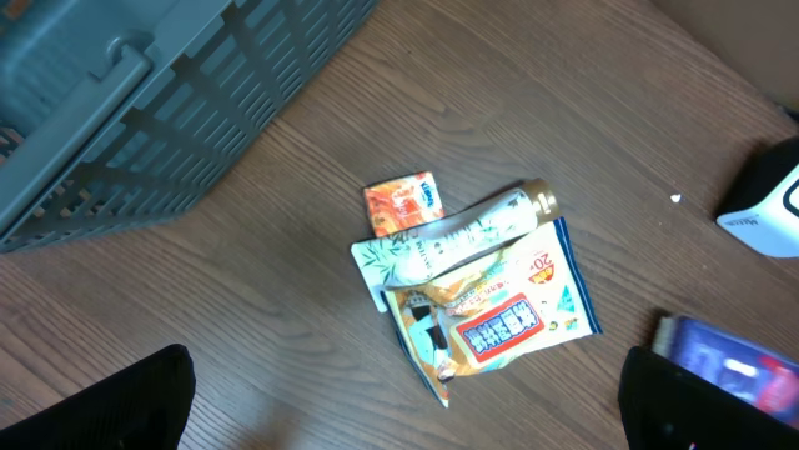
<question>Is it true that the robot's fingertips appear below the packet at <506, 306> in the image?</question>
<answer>Yes.</answer>
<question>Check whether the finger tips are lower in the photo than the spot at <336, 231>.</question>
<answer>Yes.</answer>
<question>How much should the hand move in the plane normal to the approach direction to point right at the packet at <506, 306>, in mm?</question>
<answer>Move the gripper 108 mm right and 186 mm down.</answer>
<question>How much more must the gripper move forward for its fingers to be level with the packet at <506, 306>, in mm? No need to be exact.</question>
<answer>268 mm.</answer>
